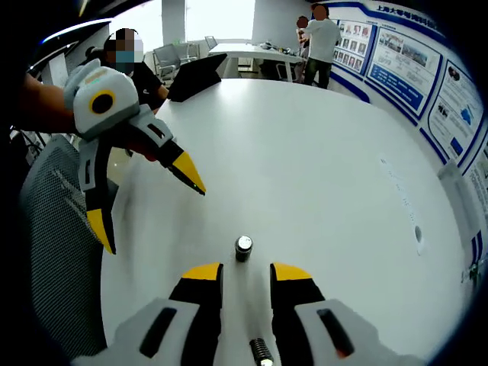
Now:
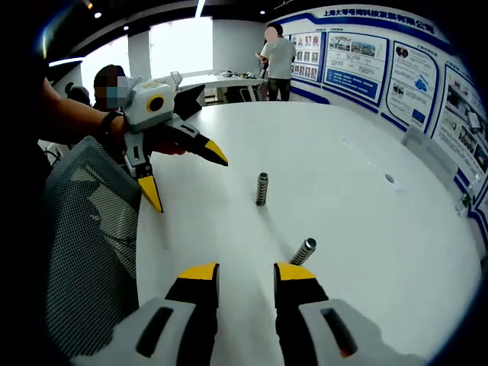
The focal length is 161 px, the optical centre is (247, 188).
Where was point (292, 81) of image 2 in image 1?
[333, 67]
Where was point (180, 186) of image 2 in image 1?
[152, 201]
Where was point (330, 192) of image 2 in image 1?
[343, 254]
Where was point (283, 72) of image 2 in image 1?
[325, 54]
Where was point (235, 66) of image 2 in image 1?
[276, 39]
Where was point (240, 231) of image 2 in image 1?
hidden
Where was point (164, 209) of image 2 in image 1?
[130, 230]
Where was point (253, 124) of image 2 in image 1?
[275, 114]
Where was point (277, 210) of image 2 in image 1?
[260, 273]
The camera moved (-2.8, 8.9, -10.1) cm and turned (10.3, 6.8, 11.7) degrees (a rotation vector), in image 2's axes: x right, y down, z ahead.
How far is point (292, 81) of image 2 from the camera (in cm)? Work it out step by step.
Match in image 1: (333, 67)
Lens distortion: too large to triangulate
Estimated depth ≈ 285.5 cm
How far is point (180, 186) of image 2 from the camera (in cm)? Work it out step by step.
Match in image 1: (152, 201)
Lens distortion: too large to triangulate
Estimated depth ≈ 28.6 cm
